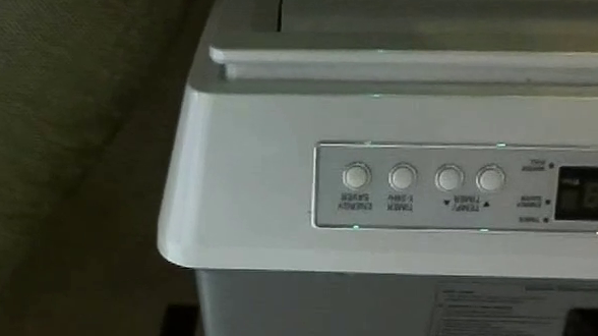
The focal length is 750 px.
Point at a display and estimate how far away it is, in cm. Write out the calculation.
Location: (592, 199)
Opposite edges: (593, 220), (595, 167)
Size in pixels = √((595 − 593)² + (220 − 167)²) = 53 px
Physical size ≈ 2.9 cm
Depth = focal length × physical size / size in pixels = 750 × 2.9 / 53 = 41.0 cm
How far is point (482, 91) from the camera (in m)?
0.403
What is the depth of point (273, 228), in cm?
42.1
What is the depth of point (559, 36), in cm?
42.6
